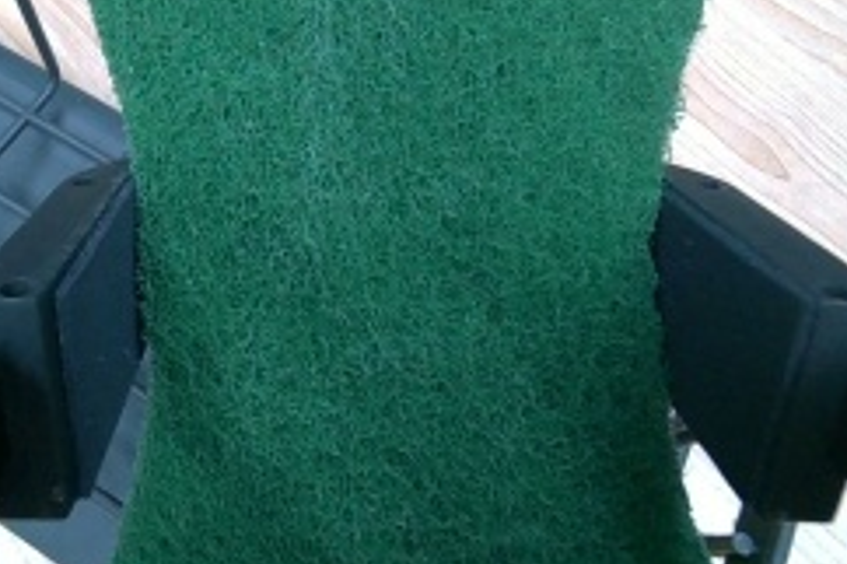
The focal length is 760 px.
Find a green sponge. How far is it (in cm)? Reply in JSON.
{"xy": [393, 61], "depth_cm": 7.8}
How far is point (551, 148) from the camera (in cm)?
7.9
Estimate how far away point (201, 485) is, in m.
0.08
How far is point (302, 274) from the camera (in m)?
0.08
